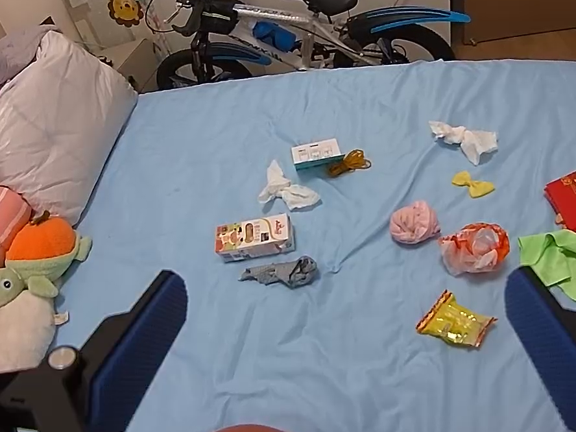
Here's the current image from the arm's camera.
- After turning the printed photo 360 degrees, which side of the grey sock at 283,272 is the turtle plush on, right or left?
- Left
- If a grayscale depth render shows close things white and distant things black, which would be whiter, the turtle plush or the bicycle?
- The turtle plush
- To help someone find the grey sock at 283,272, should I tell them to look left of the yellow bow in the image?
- Yes
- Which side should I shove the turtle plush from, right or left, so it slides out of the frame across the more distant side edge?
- Left
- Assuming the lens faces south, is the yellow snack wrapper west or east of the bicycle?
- West
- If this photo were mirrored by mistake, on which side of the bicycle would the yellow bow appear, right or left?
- Left
